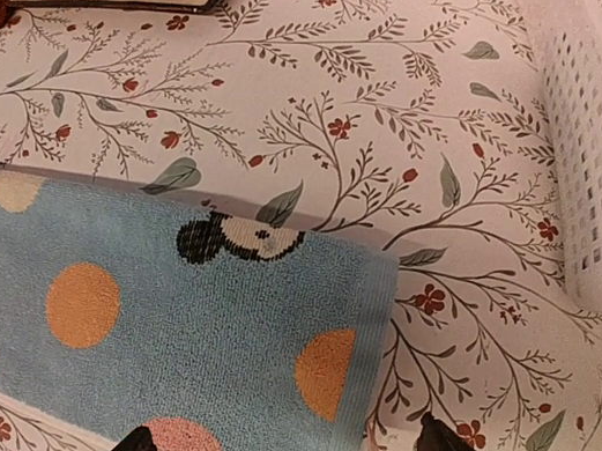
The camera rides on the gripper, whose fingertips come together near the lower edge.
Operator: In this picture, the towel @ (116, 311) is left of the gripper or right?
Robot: left
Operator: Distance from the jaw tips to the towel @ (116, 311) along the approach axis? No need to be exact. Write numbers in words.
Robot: nine centimetres
